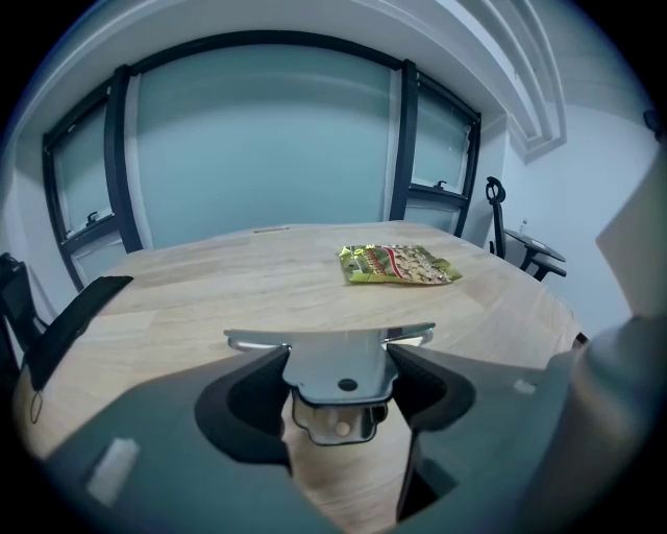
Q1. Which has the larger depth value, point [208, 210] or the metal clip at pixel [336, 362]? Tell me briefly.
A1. point [208, 210]

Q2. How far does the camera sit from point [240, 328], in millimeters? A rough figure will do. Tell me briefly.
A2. 159 millimeters from the camera.

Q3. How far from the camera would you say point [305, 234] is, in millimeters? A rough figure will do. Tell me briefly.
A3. 463 millimeters or so.

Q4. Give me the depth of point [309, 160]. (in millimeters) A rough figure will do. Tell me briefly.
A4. Looks like 712 millimeters.

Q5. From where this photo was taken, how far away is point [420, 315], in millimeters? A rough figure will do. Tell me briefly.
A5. Depth: 188 millimeters.

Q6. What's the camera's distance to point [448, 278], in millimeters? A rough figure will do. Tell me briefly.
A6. Around 249 millimeters.

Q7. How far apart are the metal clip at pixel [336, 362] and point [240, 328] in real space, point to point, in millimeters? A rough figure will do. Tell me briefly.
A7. Around 131 millimeters.

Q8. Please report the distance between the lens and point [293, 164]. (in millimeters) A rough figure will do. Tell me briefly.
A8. Somewhere near 698 millimeters.

